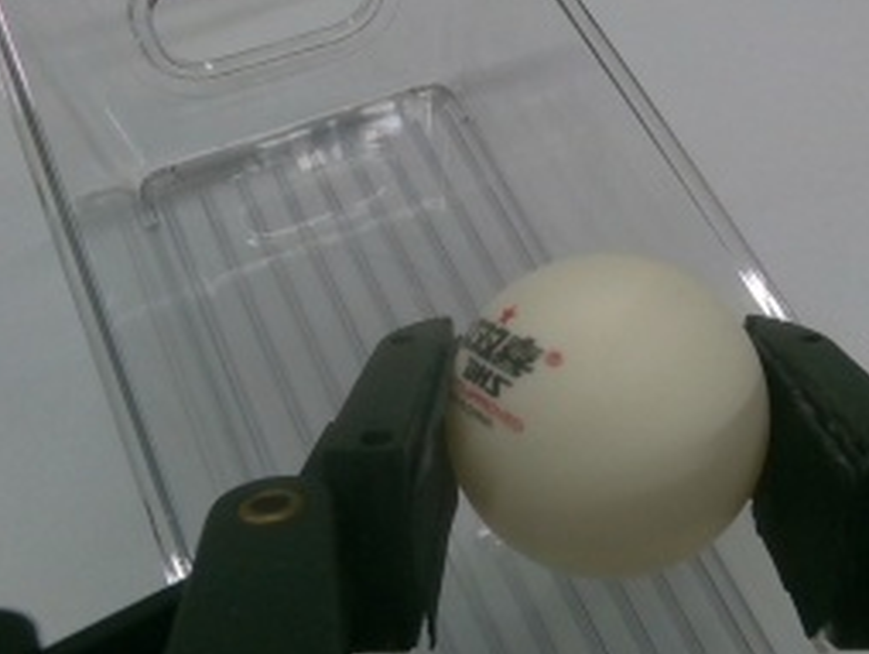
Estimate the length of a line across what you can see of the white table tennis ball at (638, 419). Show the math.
True span ≈ 3.7 cm
Opposite edges: (454, 393), (765, 438)
Span in pixels = √((765 − 454)² + (438 − 393)²) = 314 px
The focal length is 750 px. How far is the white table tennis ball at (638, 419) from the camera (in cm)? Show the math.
Distance = focal length × true span ÷ span in pixels = 750 × 3.7 ÷ 314 = 8.8 cm
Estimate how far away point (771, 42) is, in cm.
24.4
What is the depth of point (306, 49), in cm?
21.6
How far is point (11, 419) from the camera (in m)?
0.17
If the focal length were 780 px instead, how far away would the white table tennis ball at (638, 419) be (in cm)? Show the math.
Distance = focal length × true span ÷ span in pixels = 780 × 3.7 ÷ 314 = 9.2 cm
